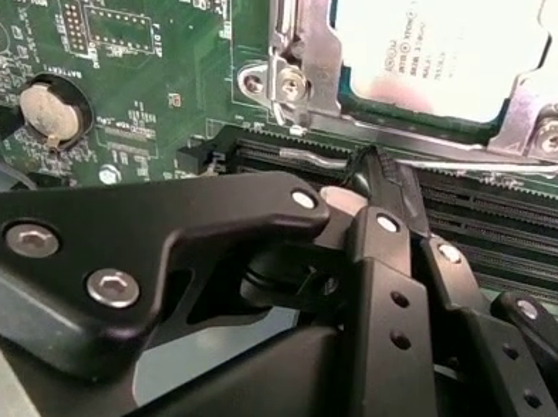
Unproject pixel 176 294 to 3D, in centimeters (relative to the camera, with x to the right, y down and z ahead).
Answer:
(-1.7, 1.5, 10.0)

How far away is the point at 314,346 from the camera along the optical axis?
8.6 centimetres

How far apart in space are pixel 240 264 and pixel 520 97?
0.08m

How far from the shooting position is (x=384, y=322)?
8.5cm

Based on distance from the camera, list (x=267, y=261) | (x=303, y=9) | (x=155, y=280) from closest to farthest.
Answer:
(x=155, y=280)
(x=267, y=261)
(x=303, y=9)

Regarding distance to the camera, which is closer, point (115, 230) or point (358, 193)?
point (115, 230)

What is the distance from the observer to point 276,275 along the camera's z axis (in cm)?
11.3

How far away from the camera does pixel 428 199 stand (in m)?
0.16

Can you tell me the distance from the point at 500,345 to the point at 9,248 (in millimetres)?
76

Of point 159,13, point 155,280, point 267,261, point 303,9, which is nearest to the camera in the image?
point 155,280

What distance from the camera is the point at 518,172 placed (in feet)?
0.50

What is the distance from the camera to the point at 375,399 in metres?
0.07

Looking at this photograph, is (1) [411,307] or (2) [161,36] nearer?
(1) [411,307]

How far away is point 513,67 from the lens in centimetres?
12.9

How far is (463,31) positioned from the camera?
127 mm

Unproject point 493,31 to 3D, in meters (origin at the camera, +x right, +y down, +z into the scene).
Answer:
(0.049, -0.041, 0.125)

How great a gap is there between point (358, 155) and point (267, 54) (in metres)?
0.04

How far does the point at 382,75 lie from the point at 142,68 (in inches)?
2.93

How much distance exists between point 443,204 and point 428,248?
0.04 m

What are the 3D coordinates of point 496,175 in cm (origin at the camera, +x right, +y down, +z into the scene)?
(6.2, -1.0, 15.6)

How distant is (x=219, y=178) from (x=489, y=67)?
0.07 metres

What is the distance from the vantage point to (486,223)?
16.6cm

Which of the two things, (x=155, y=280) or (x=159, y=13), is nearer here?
(x=155, y=280)
